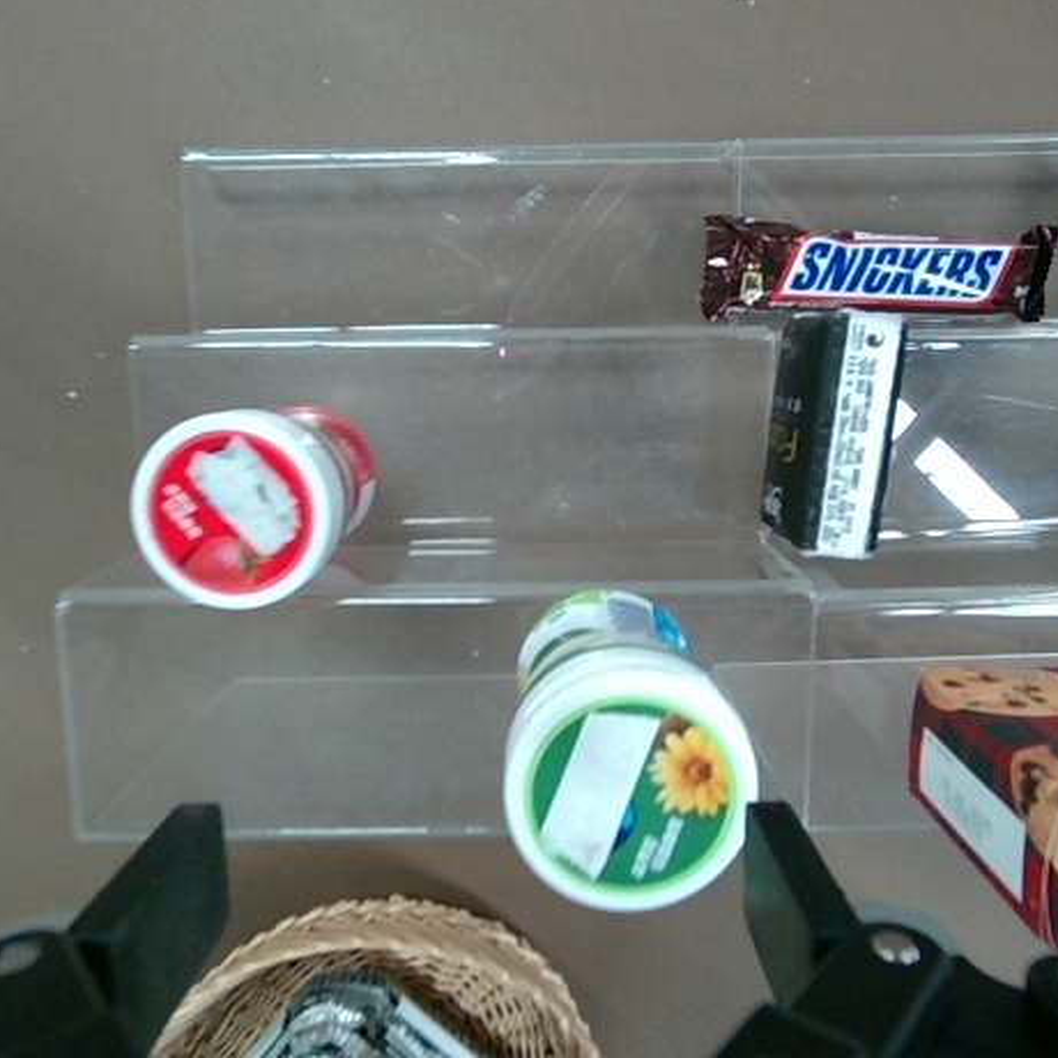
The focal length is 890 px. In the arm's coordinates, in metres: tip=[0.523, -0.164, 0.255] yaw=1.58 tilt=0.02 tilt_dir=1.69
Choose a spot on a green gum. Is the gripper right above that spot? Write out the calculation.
Green gum: pixel (626, 773)
Spot straight below the gripper: (497, 730)
Gap right in the image ≈ 0.027 m
Gap up in the image ≈ -0.009 m
Image right, in the arm's axes = (cos(yaw), sin(yaw)) = (cos(1.58), sin(1.58)) = (-0.009, 1.000)
Image up, in the arm's axes = (-sin(yaw), cos(yaw)) = (-1.000, -0.009)
Move = gap right × image right + gap up × image up = 0.027 × (-0.009, 1.000) + (-0.009) × (-1.000, -0.009) = (0.009, 0.027) m
Goal = tip + move = (0.523, -0.164) + (0.009, 0.027) = (0.532, -0.137) m
Distance to move = √(0.009² + 0.027²) = 0.028 m
Lined up (within 0.02 m)? 0.028 ≥ 0.02, so no
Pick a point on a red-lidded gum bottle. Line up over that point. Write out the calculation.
Red-lidded gum bottle: pixel (240, 509)
Spot straight below the gripper: (497, 730)
Gap right in the image ≈ -0.071 m
Gap up in the image ≈ 0.043 m
Image right, in the arm's axes = (cos(yaw), sin(yaw)) = (cos(1.58), sin(1.58)) = (-0.009, 1.000)
Image up, in the arm's axes = (-sin(yaw), cos(yaw)) = (-1.000, -0.009)
Move = gap right × image right + gap up × image up = -0.071 × (-0.009, 1.000) + 0.043 × (-1.000, -0.009) = (-0.042, -0.071) m
Goal = tip + move = (0.523, -0.164) + (-0.042, -0.071) = (0.481, -0.235) m
Distance to move = √((-0.042)² + (-0.071)²) = 0.082 m
Lined up to begin with (within 0.02 m)? 0.082 ≥ 0.02, so no
